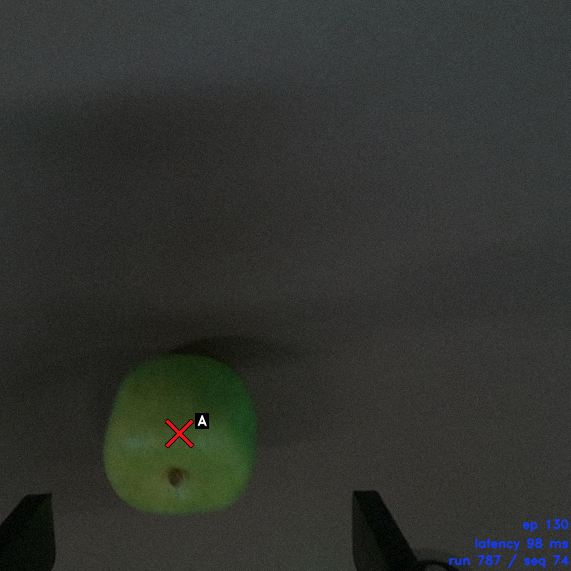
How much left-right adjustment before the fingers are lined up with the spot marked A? My estimate is 1.5 centimeters left.
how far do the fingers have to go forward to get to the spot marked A 7.0 centimeters in the pointing direction.
